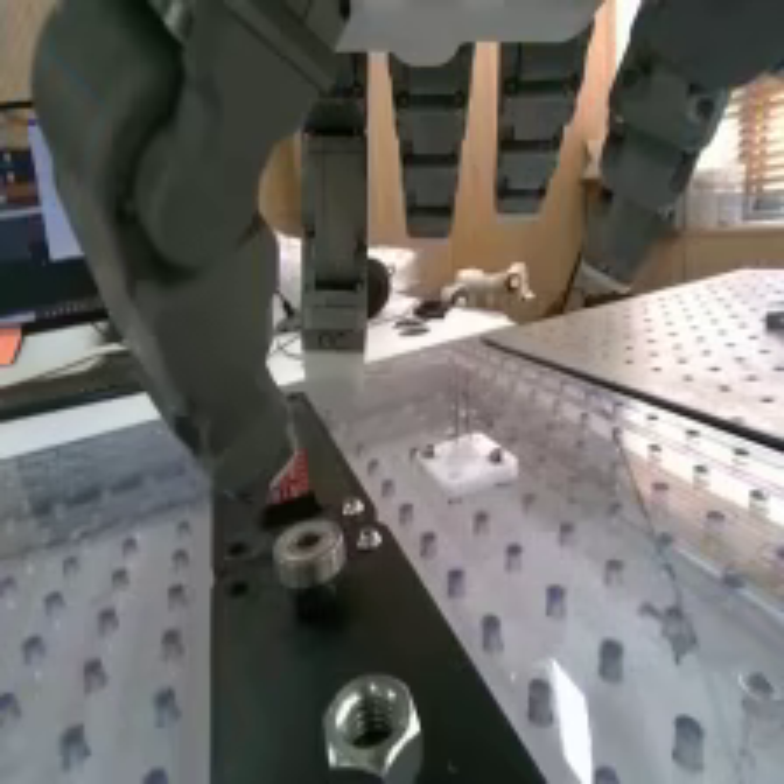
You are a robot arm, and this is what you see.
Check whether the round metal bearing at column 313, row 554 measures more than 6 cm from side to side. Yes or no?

no

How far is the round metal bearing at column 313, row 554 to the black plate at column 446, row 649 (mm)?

roughly 46 mm

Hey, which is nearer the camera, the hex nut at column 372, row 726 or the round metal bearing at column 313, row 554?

The hex nut.

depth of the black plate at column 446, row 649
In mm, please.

Estimated at 133 mm.

